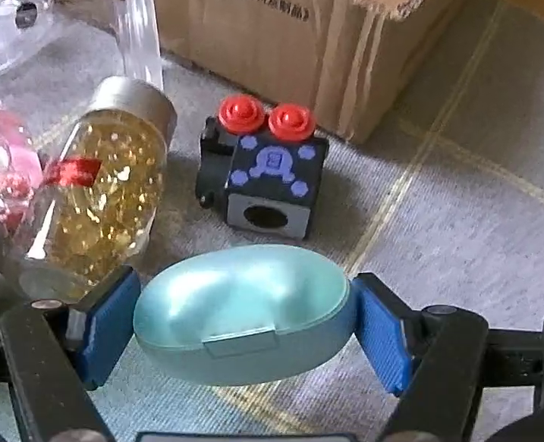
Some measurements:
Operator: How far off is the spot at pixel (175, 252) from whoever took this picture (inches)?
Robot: ~8.7 inches
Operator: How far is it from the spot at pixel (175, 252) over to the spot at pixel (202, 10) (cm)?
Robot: ~10.9 centimeters
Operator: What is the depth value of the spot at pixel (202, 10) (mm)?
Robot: ~241 millimeters
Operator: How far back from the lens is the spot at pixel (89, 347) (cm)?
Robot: ~9.9 centimeters
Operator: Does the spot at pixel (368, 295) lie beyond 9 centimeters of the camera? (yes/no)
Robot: Yes
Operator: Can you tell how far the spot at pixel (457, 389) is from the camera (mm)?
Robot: ~73 millimeters
